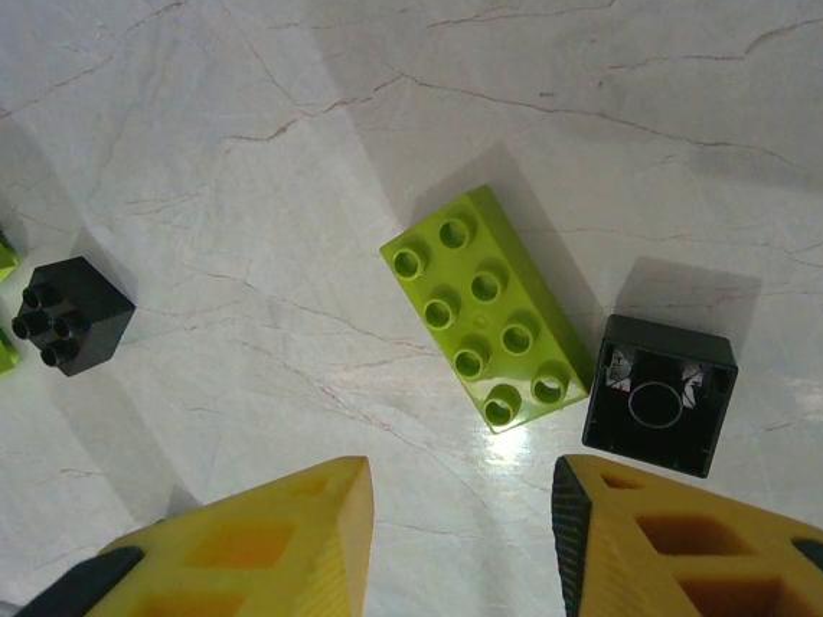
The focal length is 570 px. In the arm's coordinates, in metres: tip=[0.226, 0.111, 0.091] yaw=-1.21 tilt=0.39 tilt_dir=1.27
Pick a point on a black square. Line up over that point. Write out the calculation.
Black square: pixel (665, 379)
Going straight down, the gripper lands at: (536, 352)
Error right in the picture ≈ 0.033 m
Error up in the picture ≈ -0.003 m
Picture right, in the arm's axes = (cos(yaw), sin(yaw)) = (cos(-1.21), sin(-1.21)) = (0.353, -0.936)
Picture up, in the arm's axes = (-sin(yaw), cos(yaw)) = (0.936, 0.353)
Move = error right × picture right + error up × picture up = 0.033 × (0.353, -0.936) + (-0.003) × (0.936, 0.353) = (0.009, -0.032) m
New position = tip + move = (0.226, 0.111) + (0.009, -0.032) = (0.235, 0.079) m
Length of the move = √(0.009² + (-0.032)²) = 0.033 m
Lined up before moving (within 0.02 m)? 0.033 ≥ 0.02, so no
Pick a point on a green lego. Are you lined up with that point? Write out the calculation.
Green lego: pixel (469, 277)
Going straight down, the gripper lands at: (536, 352)
Error right in the picture ≈ -0.018 m
Error up in the picture ≈ 0.020 m
Picture right, in the arm's axes = (cos(yaw), sin(yaw)) = (cos(-1.21), sin(-1.21)) = (0.353, -0.936)
Picture up, in the arm's axes = (-sin(yaw), cos(yaw)) = (0.936, 0.353)
Move = error right × picture right + error up × picture up = -0.018 × (0.353, -0.936) + 0.020 × (0.936, 0.353) = (0.012, 0.024) m
New position = tip + move = (0.226, 0.111) + (0.012, 0.024) = (0.238, 0.135) m
Length of the move = √(0.012² + 0.024²) = 0.027 m
Lined up (within 0.02 m)? 0.027 ≥ 0.02, so no
